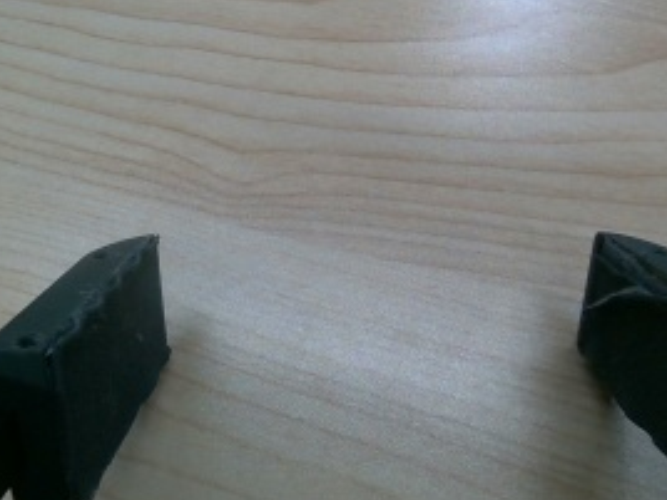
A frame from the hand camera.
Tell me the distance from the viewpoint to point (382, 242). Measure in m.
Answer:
0.118 m
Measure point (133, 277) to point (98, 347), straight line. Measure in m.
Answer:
0.013 m
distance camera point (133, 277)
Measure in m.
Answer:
0.081 m
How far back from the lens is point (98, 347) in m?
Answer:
0.071 m
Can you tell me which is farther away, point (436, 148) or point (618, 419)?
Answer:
point (436, 148)
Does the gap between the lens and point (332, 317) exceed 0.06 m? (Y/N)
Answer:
Y
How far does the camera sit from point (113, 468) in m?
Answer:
0.099 m
